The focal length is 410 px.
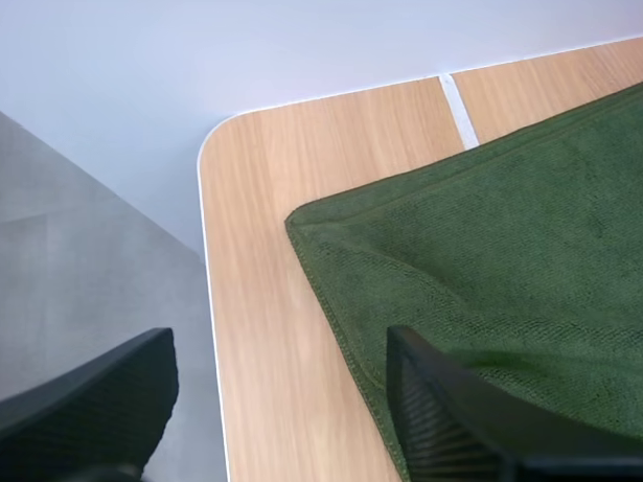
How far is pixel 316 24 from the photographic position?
27.0cm

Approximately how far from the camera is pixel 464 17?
0.943 feet

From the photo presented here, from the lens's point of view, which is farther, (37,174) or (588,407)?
(37,174)

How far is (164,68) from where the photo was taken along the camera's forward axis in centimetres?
28.2

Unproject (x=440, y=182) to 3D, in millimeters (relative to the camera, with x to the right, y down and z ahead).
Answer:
(90, -44, 305)

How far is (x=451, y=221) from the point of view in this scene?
0.298m

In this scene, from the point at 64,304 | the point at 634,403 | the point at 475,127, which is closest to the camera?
the point at 634,403

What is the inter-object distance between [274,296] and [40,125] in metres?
0.226

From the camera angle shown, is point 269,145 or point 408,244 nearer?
point 408,244

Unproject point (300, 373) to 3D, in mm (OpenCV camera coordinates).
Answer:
(-14, 91, 277)

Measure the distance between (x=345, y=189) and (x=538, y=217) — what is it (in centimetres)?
14.4

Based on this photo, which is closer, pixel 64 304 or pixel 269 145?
pixel 269 145

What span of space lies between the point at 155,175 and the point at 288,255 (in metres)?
0.195

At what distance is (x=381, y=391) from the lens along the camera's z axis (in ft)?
0.867

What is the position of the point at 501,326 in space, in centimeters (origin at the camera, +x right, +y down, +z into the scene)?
(12.2, 5.8, 27.4)

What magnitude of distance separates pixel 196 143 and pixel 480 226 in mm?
257

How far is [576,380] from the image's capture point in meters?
0.260

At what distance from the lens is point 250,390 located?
27.6 centimetres

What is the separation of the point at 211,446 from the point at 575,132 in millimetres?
915

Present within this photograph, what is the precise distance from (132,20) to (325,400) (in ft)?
0.874

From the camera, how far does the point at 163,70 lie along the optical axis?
284mm

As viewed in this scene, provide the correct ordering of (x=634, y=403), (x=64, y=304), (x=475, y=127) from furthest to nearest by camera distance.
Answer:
1. (x=64, y=304)
2. (x=475, y=127)
3. (x=634, y=403)

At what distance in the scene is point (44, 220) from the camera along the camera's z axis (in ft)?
3.693
